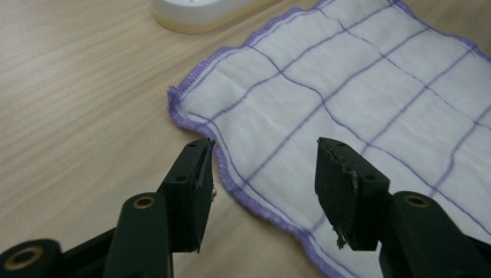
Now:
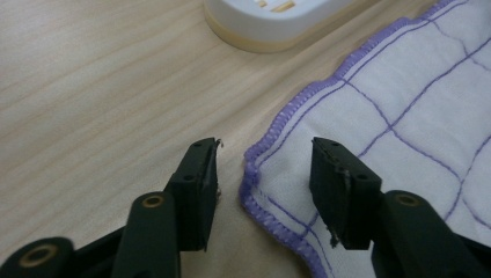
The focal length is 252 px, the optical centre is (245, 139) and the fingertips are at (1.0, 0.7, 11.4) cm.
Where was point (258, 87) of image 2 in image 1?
[188, 53]
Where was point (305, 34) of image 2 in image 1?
[221, 19]
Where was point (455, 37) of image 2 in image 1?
[334, 18]
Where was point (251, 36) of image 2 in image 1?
[181, 20]
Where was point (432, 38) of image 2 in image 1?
[317, 19]
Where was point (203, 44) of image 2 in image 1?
[149, 30]
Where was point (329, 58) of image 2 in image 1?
[241, 35]
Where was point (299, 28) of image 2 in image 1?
[218, 13]
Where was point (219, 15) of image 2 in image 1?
[160, 9]
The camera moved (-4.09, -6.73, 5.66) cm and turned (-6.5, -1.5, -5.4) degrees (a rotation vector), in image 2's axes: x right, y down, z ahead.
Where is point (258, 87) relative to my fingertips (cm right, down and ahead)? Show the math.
Same point in image 1: (188, 53)
Lens distortion: small
Corrected for the turn = (188, 53) rotated by (6.5, 1.5, 5.4) degrees = (202, 15)
Shift in y = 15 - 87 = -72 px
Pixels from centre = 15 - 139 = -124 px
Depth = (focal length · move down - pixels from centre · move ahead) / shift = (252 · (-6.73) - (-124) · 5.66) / (-72) = (-1695.96 - (-701.84)) / (-72) = -994.12 / (-72) = 13.8 cm
Right of the camera = (x - centre x) · depth / focal length = (258 - 245) · 13.8 / 252 = 0.7 cm
Down from the camera = (y - centre y) · depth / focal length = (87 - 139) · 13.8 / 252 = -2.8 cm
Offset = (right, down, depth) - fingertips = (0.7, -2.8, 13.8) - (1.0, 0.7, 11.4) = (-0.3, -3.5, 2.4) cm
Would the fingertips close on that exact spot? no
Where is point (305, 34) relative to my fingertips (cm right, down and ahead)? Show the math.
Same point in image 1: (221, 19)
Lens distortion: small
Corrected for the turn = (221, 19) rotated by (6.5, 1.5, 5.4) degrees = (240, -20)
Shift in x = 240 - 305 = -65 px
Pixels from centre = 240 - 245 = -5 px
Depth = (focal length · move right - pixels from centre · move ahead) / shift = (252 · (-4.09) - (-5) · 5.66) / (-65) = (-1030.68 - (-28.3)) / (-65) = -1002.38 / (-65) = 15.4 cm
Right of the camera = (x - centre x) · depth / focal length = (305 - 245) · 15.4 / 252 = 3.7 cm
Down from the camera = (y - centre y) · depth / focal length = (34 - 139) · 15.4 / 252 = -6.4 cm
Offset = (right, down, depth) - fingertips = (3.7, -6.4, 15.4) - (1.0, 0.7, 11.4) = (2.7, -7.1, 4.0) cm
Would the fingertips close on that exact spot? no
